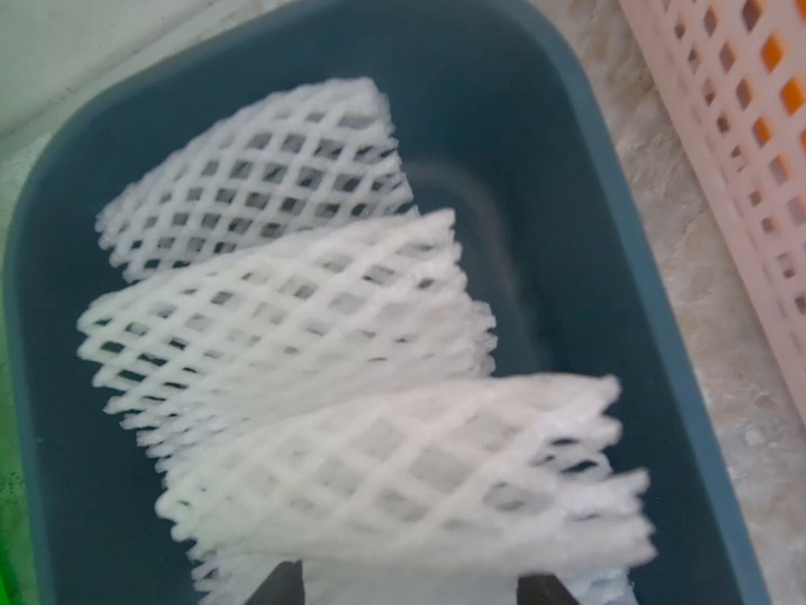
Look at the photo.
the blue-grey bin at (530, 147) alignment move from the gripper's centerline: right: 3.4 centimetres and up: 8.8 centimetres
